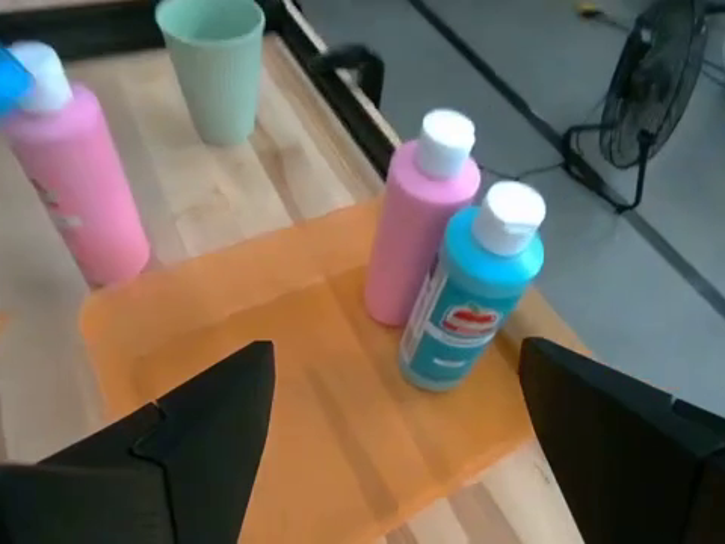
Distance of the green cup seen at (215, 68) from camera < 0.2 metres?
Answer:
No.
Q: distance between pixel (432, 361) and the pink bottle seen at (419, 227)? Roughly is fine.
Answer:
0.09 metres.
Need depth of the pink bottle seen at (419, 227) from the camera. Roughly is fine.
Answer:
0.27 metres.
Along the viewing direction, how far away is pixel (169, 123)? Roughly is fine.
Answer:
0.46 metres.
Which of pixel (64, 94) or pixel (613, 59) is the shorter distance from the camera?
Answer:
Pixel (64, 94).
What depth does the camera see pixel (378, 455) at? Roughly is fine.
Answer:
0.31 metres.
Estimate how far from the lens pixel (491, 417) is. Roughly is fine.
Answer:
0.33 metres.
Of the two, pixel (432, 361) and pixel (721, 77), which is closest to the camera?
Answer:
Pixel (432, 361).
